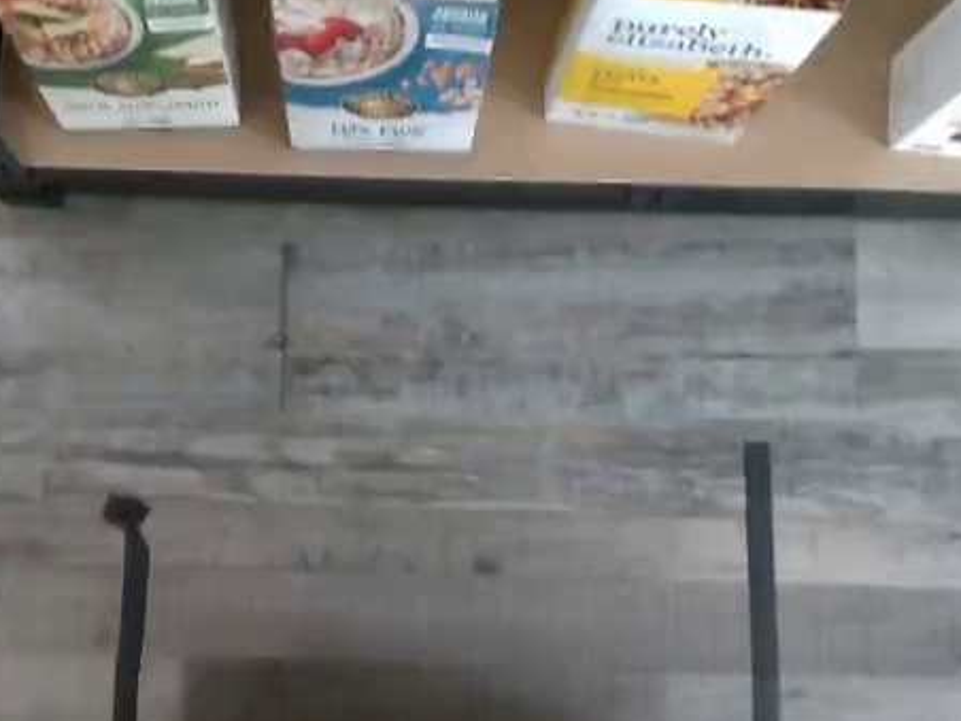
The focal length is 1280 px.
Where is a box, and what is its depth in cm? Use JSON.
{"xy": [113, 18], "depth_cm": 73.5}
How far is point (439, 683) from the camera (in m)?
0.94
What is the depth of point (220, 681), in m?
0.95
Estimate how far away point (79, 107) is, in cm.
85.6
